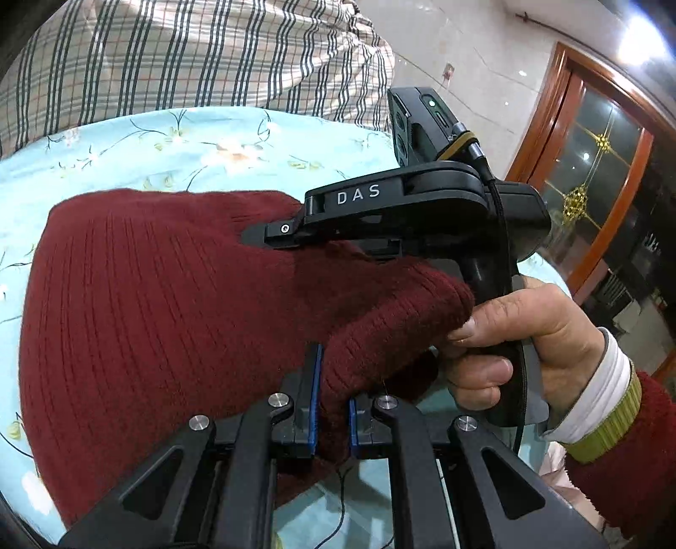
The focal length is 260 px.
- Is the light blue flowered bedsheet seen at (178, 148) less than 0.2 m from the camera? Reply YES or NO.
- NO
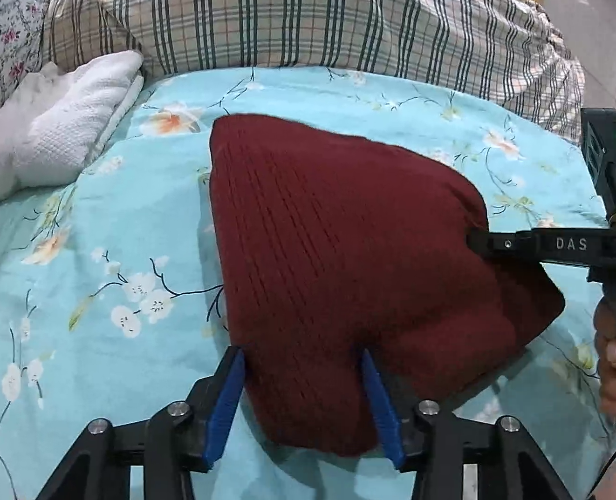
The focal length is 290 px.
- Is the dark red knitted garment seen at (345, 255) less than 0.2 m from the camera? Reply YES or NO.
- YES
